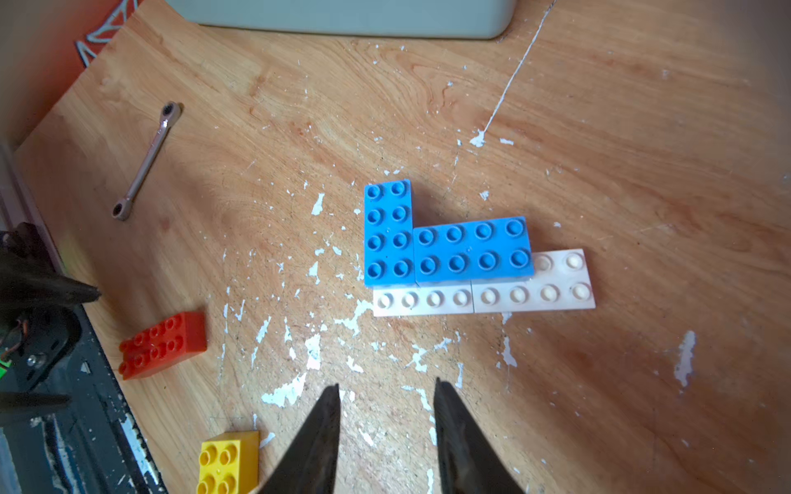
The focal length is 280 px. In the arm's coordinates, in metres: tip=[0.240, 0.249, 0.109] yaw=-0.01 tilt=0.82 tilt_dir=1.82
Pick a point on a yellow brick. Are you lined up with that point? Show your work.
Yellow brick: pixel (229, 451)
Going straight down, the gripper lands at: (428, 371)
Error right in the image ≈ -0.131 m
Error up in the image ≈ -0.048 m
Image right, in the arm's axes = (cos(yaw), sin(yaw)) = (cos(-0.01), sin(-0.01)) = (1.000, -0.010)
Image up, in the arm's axes = (-sin(yaw), cos(yaw)) = (0.010, 1.000)
Move = error right · image right + error up · image up = -0.131 · (1.000, -0.010) + (-0.048) · (0.010, 1.000) = (-0.131, -0.047) m
New position = tip + move = (0.240, 0.249) + (-0.131, -0.047) = (0.109, 0.202) m
Length of the move = √((-0.131)² + (-0.047)²) = 0.139 m
Lined up (within 0.02 m)? 0.139 ≥ 0.02, so no
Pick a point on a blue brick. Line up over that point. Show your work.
Blue brick: pixel (476, 249)
Going straight down, the gripper lands at: (428, 371)
Error right in the image ≈ 0.035 m
Error up in the image ≈ 0.064 m
Image right, in the arm's axes = (cos(yaw), sin(yaw)) = (cos(-0.01), sin(-0.01)) = (1.000, -0.010)
Image up, in the arm's axes = (-sin(yaw), cos(yaw)) = (0.010, 1.000)
Move = error right · image right + error up · image up = 0.035 · (1.000, -0.010) + 0.064 · (0.010, 1.000) = (0.036, 0.064) m
New position = tip + move = (0.240, 0.249) + (0.036, 0.064) = (0.276, 0.313) m
Length of the move = √(0.036² + 0.064²) = 0.073 m
Lined up before the move (within 0.02 m)? 0.073 ≥ 0.02, so no
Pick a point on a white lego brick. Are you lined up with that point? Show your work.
White lego brick: pixel (556, 289)
Going straight down, the gripper lands at: (428, 371)
Error right in the image ≈ 0.080 m
Error up in the image ≈ 0.046 m
Image right, in the arm's axes = (cos(yaw), sin(yaw)) = (cos(-0.01), sin(-0.01)) = (1.000, -0.010)
Image up, in the arm's axes = (-sin(yaw), cos(yaw)) = (0.010, 1.000)
Move = error right · image right + error up · image up = 0.080 · (1.000, -0.010) + 0.046 · (0.010, 1.000) = (0.080, 0.045) m
New position = tip + move = (0.240, 0.249) + (0.080, 0.045) = (0.320, 0.294) m
Length of the move = √(0.080² + 0.045²) = 0.092 m
Lined up (within 0.02 m)? 0.092 ≥ 0.02, so no
